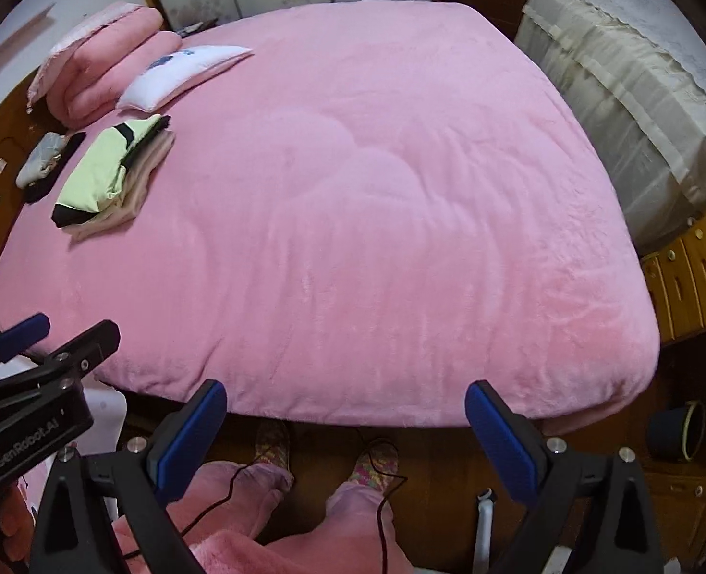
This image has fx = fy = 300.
Input: Distance of the pink bed at (368, 255) from the lens in meters?
Output: 0.390 m
Input: what is distance of the surface at (118, 395) to the camera
Give it in meters.
Output: 0.362 m
Input: Can you tell how far the surface at (169, 344) is from the camera in meters?
Output: 0.375 m
Input: How far is the pink bed at (368, 255) from the surface at (159, 97) in meters?
Output: 0.800 m
Input: Checking: how far is the surface at (422, 529) from the surface at (578, 347) in meters?
Output: 0.748 m
